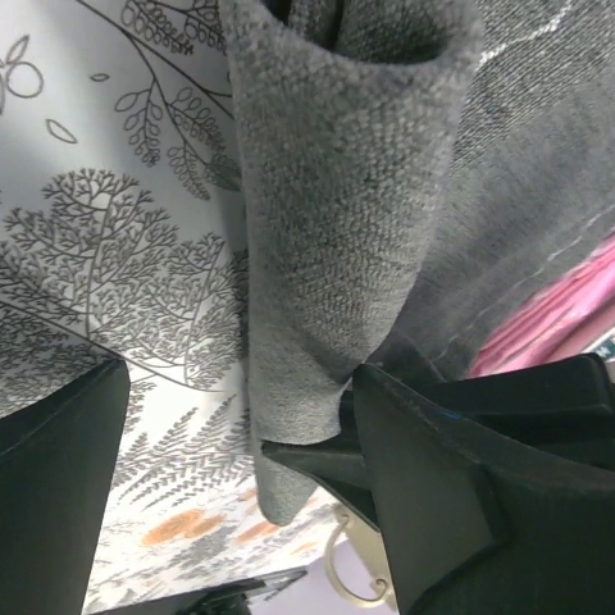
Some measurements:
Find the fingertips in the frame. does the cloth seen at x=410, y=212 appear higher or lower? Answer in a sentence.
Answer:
In the frame, the cloth seen at x=410, y=212 appears higher than the fingertips.
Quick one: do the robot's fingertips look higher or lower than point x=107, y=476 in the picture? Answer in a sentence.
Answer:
In the picture, the robot's fingertips appear higher than point x=107, y=476.
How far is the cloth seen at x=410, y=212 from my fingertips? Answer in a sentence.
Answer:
The gap is 7.5 centimeters.
